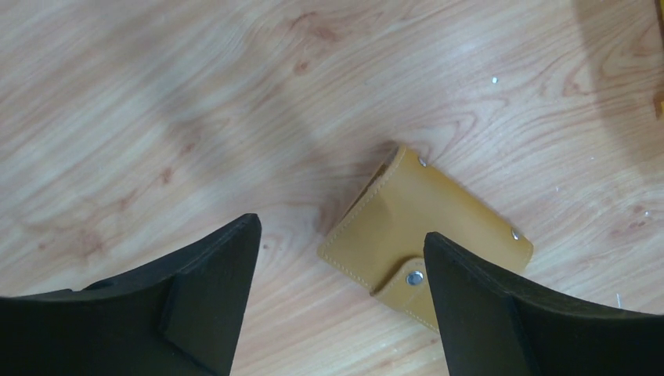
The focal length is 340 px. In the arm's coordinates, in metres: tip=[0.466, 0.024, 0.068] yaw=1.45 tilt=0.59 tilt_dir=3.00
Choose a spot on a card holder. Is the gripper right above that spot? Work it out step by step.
Card holder: pixel (411, 203)
Spot straight below the gripper: (336, 199)
Offset right in the image ≈ 0.039 m
Offset up in the image ≈ 0.005 m
Image right, in the arm's axes = (cos(yaw), sin(yaw)) = (cos(1.45), sin(1.45)) = (0.121, 0.993)
Image up, in the arm's axes = (-sin(yaw), cos(yaw)) = (-0.993, 0.121)
Move = offset right · image right + offset up · image up = 0.039 · (0.121, 0.993) + 0.005 · (-0.993, 0.121) = (0.000, 0.039) m
Goal = tip + move = (0.466, 0.024) + (0.000, 0.039) = (0.466, 0.063) m
Length of the move = √(0.000² + 0.039²) = 0.039 m
Lined up (within 0.02 m)? 0.039 ≥ 0.02, so no
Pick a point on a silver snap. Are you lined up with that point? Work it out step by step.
Silver snap: pixel (416, 277)
Spot straight below the gripper: (336, 199)
Offset right in the image ≈ 0.045 m
Offset up in the image ≈ -0.039 m
Image right, in the arm's axes = (cos(yaw), sin(yaw)) = (cos(1.45), sin(1.45)) = (0.121, 0.993)
Image up, in the arm's axes = (-sin(yaw), cos(yaw)) = (-0.993, 0.121)
Move = offset right · image right + offset up · image up = 0.045 · (0.121, 0.993) + (-0.039) · (-0.993, 0.121) = (0.044, 0.040) m
Goal = tip + move = (0.466, 0.024) + (0.044, 0.040) = (0.510, 0.064) m
Length of the move = √(0.044² + 0.040²) = 0.059 m
Lined up (within 0.02 m)? 0.059 ≥ 0.02, so no
